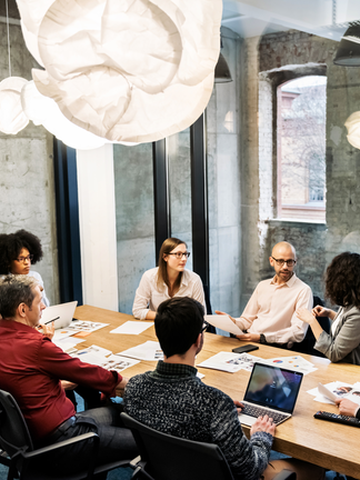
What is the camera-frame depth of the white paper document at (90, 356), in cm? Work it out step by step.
Edge pixels: (70, 352), (104, 364)
Actual size across the view ≈ 22.6 cm
Size in the image = √((104 - 70)² + (364 - 352)²) = 36 px
Focal length ≈ 570 px
Depth = focal length × actual size / size in the image = 570 × 22.6 / 36 = 357.8 cm
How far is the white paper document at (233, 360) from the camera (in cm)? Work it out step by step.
Edge pixels: (197, 364), (262, 358)
Actual size across the view ≈ 39.0 cm
Size in the image = √((262 - 197)² + (364 - 358)²) = 65 px
Depth = focal length × actual size / size in the image = 570 × 39.0 / 65 = 342.0 cm
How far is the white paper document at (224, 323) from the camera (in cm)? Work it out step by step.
Edge pixels: (204, 315), (243, 332)
Actual size across the view ≈ 28.2 cm
Size in the image = √((243 - 204)² + (332 - 315)²) = 43 px
Depth = focal length × actual size / size in the image = 570 × 28.2 / 43 = 373.8 cm
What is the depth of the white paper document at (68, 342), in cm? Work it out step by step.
Edge pixels: (51, 340), (85, 340)
Actual size across the view ≈ 22.8 cm
Size in the image = 85 - 51 = 34 px
Depth = focal length × actual size / size in the image = 570 × 22.8 / 34 = 382.2 cm
